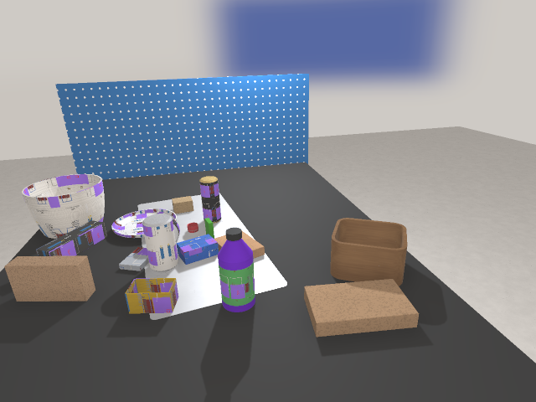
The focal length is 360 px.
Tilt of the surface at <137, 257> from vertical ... 90°
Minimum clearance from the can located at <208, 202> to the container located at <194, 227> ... 39 millimetres
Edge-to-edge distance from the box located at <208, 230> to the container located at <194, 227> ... 48 millimetres
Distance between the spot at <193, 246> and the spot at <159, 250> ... 89 millimetres
